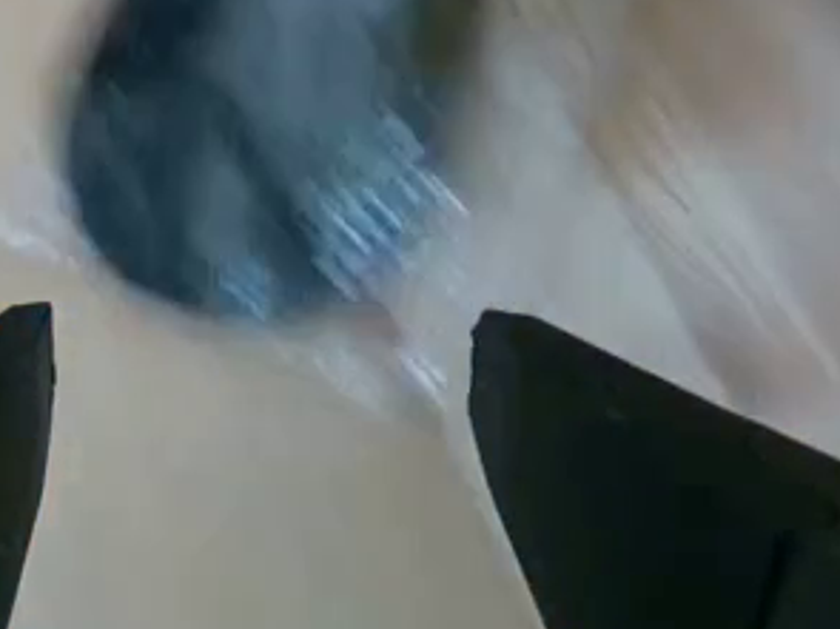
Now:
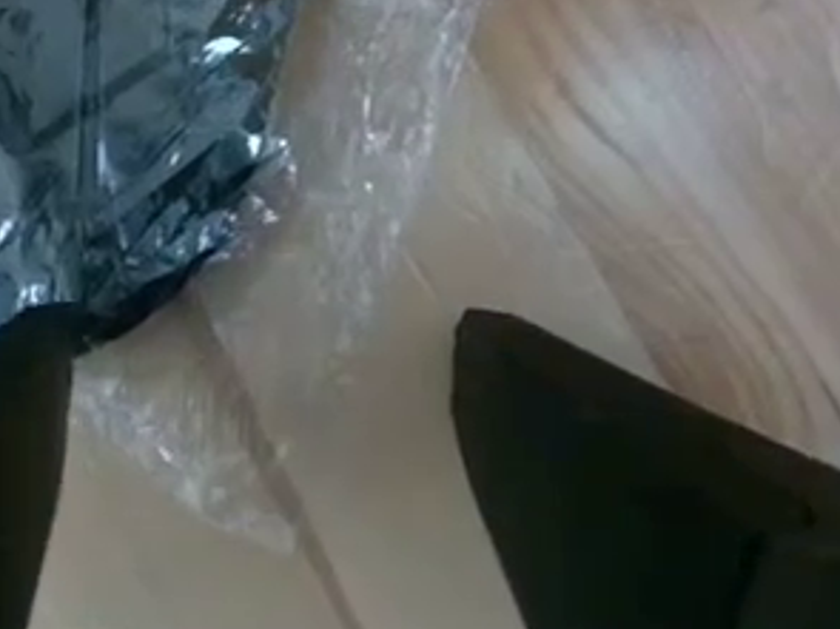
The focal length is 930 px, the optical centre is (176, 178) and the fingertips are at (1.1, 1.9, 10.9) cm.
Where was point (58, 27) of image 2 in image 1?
[291, 91]
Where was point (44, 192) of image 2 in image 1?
[271, 205]
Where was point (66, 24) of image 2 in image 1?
[297, 89]
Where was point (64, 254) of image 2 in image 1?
[282, 249]
